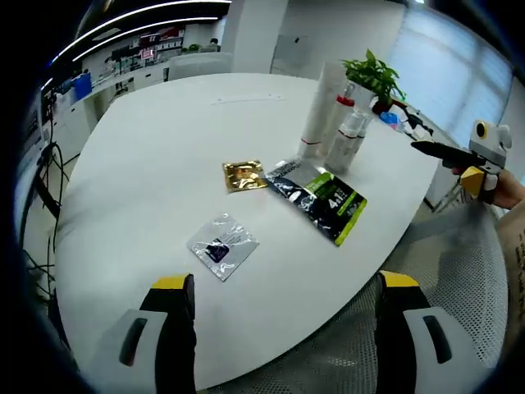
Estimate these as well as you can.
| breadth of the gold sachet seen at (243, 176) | 6.0 centimeters |
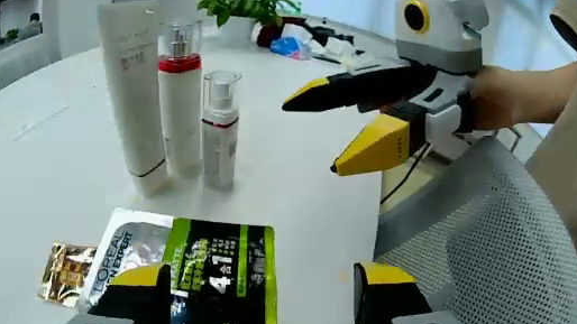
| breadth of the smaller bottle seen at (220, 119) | 3.1 centimeters |
